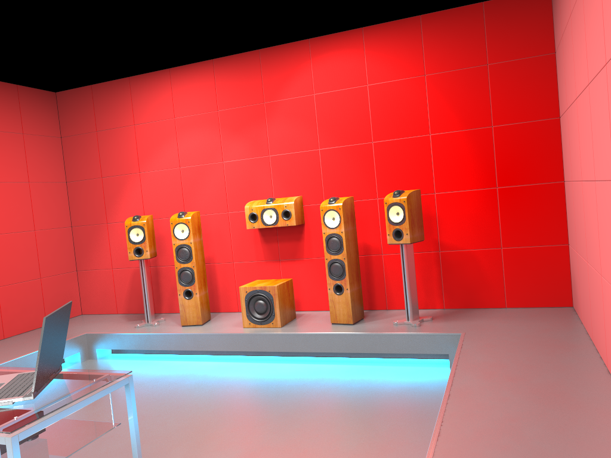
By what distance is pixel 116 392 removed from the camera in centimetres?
397

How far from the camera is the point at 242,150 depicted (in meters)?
5.11

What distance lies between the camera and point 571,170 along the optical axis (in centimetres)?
366

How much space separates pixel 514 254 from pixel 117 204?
3.99 metres

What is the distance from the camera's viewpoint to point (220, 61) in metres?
5.12

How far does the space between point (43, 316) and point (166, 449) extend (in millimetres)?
3251

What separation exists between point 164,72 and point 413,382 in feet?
12.6

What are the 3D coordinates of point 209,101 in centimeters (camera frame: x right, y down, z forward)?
(-94, -126, 519)

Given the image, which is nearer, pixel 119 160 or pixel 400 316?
pixel 400 316

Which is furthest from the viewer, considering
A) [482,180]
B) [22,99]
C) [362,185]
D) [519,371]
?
[22,99]

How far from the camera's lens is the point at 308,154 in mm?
4877

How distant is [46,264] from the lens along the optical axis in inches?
220

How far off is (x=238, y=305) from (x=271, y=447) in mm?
2527

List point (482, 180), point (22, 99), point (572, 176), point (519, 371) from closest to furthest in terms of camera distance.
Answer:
point (519, 371), point (572, 176), point (482, 180), point (22, 99)

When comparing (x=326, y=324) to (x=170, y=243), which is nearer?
(x=326, y=324)

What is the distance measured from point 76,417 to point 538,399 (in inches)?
112

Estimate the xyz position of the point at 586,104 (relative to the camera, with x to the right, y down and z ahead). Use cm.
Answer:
(151, -67, 284)

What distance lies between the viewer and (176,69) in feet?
17.4

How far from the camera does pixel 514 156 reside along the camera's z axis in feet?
14.0

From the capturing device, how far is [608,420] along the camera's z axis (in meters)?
2.23

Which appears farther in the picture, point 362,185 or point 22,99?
point 22,99

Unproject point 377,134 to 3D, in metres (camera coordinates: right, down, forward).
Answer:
(0.63, -0.83, 4.64)

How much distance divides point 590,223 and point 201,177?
3540 millimetres
